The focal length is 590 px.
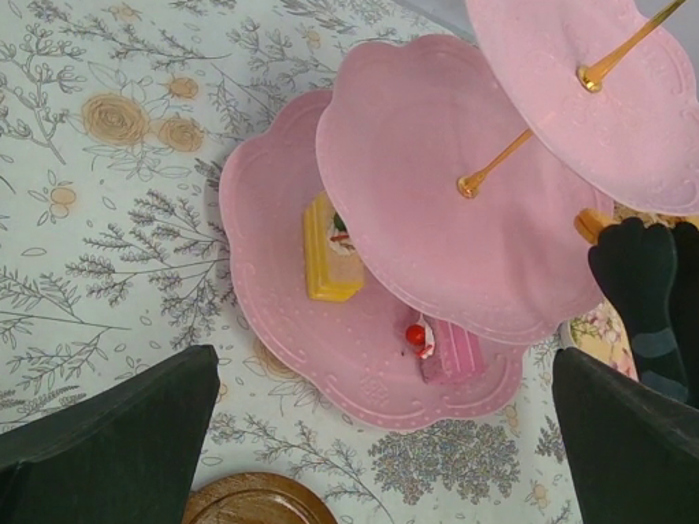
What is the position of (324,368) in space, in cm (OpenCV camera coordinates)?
(-1.5, 6.7, 36.9)

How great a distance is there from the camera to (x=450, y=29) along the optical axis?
609mm

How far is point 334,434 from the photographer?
364 mm

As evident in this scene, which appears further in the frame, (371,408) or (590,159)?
(371,408)

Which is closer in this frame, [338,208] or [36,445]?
[36,445]

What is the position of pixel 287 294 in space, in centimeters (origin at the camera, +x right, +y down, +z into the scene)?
(-3.9, 2.1, 38.3)

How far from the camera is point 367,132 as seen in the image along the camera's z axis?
1.080 ft

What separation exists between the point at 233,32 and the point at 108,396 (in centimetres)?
41.0

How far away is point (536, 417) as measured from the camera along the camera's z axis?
0.44m

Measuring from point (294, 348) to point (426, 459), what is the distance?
0.381 ft

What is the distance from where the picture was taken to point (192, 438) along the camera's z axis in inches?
5.26

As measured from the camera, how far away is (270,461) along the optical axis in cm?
34.1

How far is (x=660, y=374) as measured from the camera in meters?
0.26

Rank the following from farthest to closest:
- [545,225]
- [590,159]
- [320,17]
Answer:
[320,17] > [545,225] > [590,159]

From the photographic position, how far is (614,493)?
10.4 cm

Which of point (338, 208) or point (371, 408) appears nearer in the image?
point (338, 208)

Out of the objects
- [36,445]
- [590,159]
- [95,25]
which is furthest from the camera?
[95,25]

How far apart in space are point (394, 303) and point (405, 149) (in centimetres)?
12.1

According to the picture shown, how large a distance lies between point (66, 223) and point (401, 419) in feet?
0.76

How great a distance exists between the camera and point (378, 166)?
1.069 ft

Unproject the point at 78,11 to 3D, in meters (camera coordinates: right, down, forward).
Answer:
(-0.181, -0.168, 0.413)

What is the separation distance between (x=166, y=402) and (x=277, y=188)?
0.990 ft

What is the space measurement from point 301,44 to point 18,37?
20.1cm
